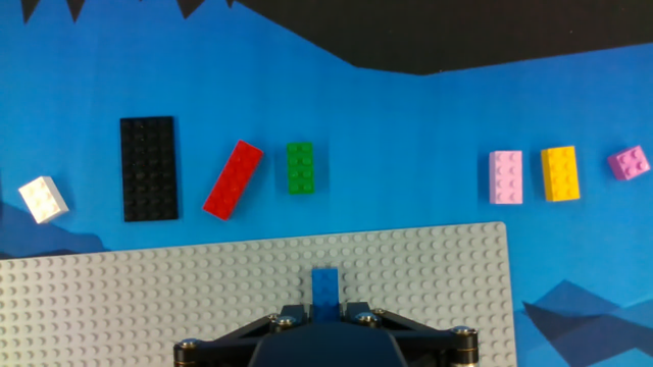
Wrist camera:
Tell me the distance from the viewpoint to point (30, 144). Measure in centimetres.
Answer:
28.8 centimetres.
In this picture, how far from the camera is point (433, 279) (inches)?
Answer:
11.4 inches.
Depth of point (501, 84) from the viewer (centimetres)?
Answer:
29.3 centimetres.
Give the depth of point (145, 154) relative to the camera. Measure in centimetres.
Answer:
28.7 centimetres.
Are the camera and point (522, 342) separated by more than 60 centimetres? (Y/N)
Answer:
N.
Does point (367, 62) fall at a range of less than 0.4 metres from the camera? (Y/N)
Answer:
Y.
